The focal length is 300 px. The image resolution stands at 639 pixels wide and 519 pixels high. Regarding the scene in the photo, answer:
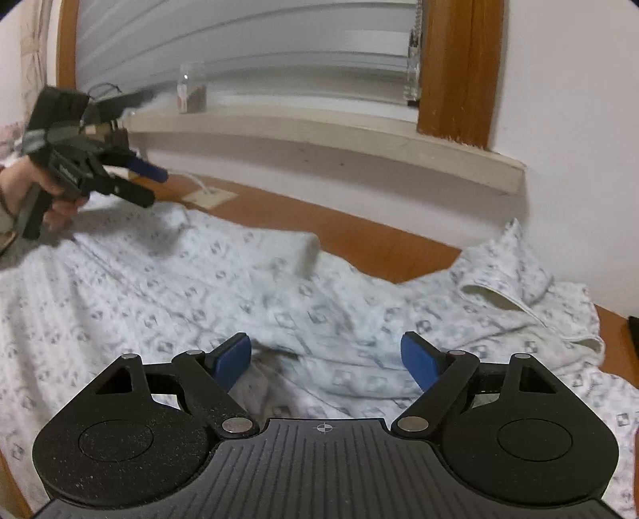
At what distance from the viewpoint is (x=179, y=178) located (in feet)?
1.499

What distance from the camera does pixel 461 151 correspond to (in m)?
0.228

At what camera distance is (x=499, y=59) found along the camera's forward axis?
18.2 cm

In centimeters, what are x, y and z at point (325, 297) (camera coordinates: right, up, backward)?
(0.0, -2.0, -21.1)

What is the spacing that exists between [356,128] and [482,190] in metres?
0.143

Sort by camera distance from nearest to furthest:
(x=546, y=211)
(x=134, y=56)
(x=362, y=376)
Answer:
(x=362, y=376) < (x=546, y=211) < (x=134, y=56)

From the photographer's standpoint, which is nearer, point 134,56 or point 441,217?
point 441,217

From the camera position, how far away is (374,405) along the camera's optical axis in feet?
0.459

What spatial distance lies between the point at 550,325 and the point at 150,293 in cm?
32.0

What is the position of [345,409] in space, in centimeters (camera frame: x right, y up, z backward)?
(1.0, -7.0, -13.7)

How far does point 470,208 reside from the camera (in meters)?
0.281

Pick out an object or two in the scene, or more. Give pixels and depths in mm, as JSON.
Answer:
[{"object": "white garment", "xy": [223, 287], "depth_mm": 211}]

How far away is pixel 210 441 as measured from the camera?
2.02 inches

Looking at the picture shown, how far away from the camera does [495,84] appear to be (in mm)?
197

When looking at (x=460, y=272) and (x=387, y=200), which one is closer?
(x=460, y=272)

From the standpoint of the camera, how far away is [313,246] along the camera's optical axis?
260mm

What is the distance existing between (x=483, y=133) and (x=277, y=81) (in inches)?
13.30

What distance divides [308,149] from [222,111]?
0.165m
